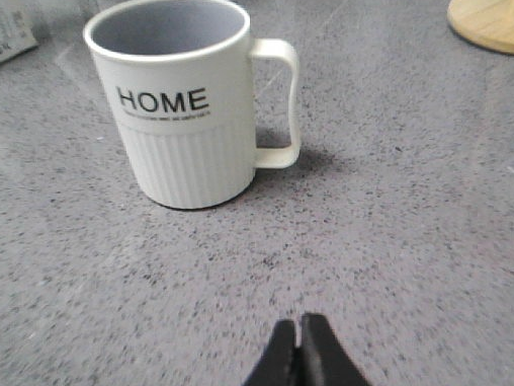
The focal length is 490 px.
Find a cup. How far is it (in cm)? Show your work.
Pixel: (168, 87)
Opposite edges: (116, 123), (297, 56)
Size in pixels = √((297 − 116)² + (123 − 56)²) = 193 px
Physical size ≈ 9.7 cm
Depth = focal length × physical size ÷ size in pixels = 490 × 9.7 ÷ 193 = 24.6 cm
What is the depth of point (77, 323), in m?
0.235
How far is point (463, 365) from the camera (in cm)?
21.3
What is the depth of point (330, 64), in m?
0.427
